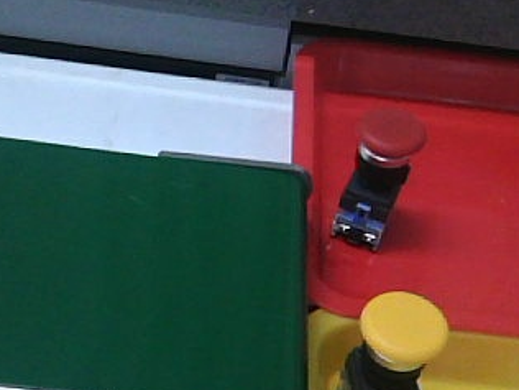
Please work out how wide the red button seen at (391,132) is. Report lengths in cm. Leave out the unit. 4
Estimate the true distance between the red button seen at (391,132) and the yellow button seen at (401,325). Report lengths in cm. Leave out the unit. 13
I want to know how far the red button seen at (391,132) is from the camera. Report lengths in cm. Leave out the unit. 43
